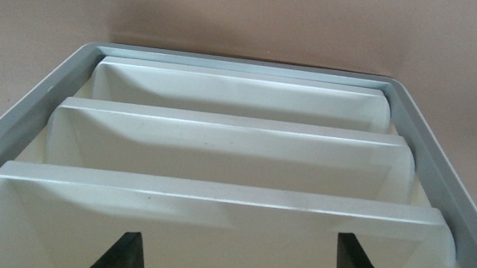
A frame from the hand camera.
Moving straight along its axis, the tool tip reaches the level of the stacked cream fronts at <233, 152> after 8.7 cm.
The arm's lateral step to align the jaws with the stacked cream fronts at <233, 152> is 1.1 cm left.
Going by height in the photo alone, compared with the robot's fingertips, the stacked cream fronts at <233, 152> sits higher.
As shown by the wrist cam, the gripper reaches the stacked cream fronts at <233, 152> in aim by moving up.
